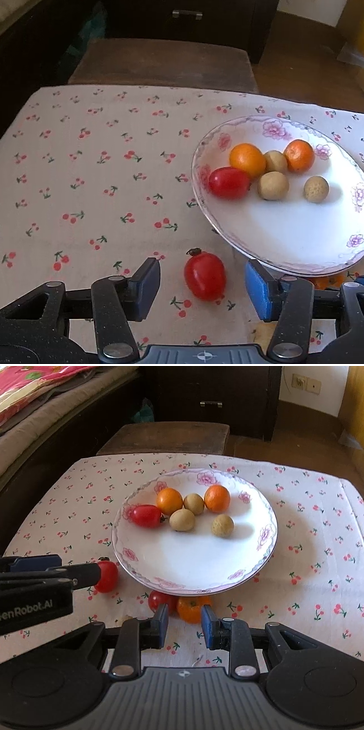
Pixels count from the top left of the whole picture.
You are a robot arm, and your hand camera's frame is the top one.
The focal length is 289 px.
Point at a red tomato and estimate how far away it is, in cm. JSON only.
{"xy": [204, 276], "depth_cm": 19.7}
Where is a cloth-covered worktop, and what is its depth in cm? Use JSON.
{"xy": [71, 189], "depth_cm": 24.7}
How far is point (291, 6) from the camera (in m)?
1.05
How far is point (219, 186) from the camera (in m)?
0.24
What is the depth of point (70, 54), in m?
0.60
